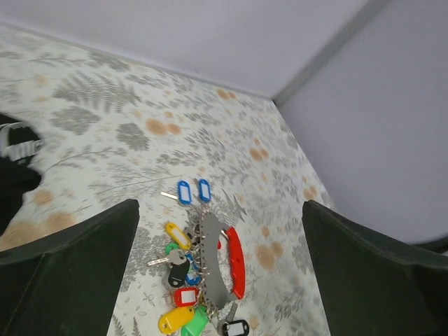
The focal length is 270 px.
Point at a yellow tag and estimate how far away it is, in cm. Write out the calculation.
Pixel: (179, 237)
Endpoints: (166, 224), (190, 247)
Apparent size = √((190 − 166)² + (247 − 224)²) = 33 px
True size ≈ 4.9 cm
Depth = focal length × true size ÷ apparent size = 270 × 4.9 ÷ 33 = 40.1 cm
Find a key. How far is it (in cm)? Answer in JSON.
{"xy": [176, 257], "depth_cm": 37.7}
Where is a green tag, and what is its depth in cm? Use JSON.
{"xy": [199, 321], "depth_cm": 35.0}
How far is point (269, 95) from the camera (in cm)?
94.0
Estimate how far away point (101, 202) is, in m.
0.366
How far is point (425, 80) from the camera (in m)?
0.670
